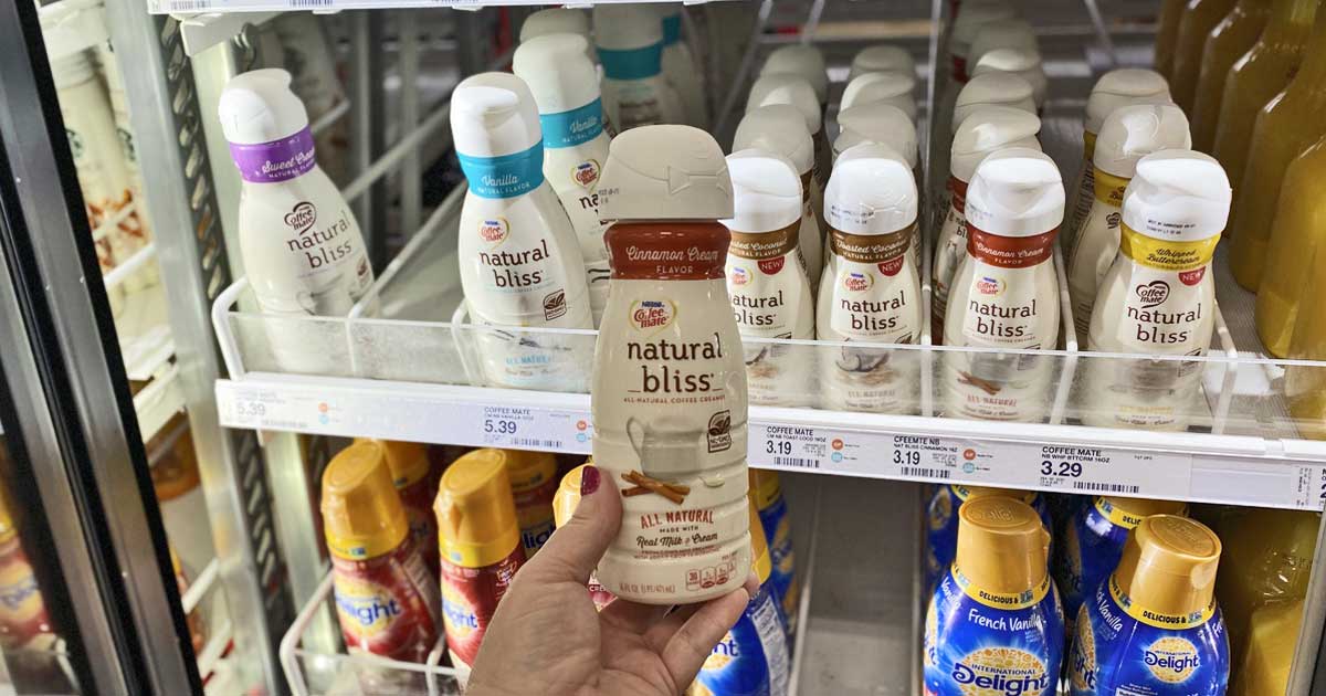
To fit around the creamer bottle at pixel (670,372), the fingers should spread 2.7 inches.
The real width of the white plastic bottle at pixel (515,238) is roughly 2.5 inches.
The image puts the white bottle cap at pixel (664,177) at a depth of 31.1 inches.
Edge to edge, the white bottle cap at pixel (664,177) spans 2.3 inches.
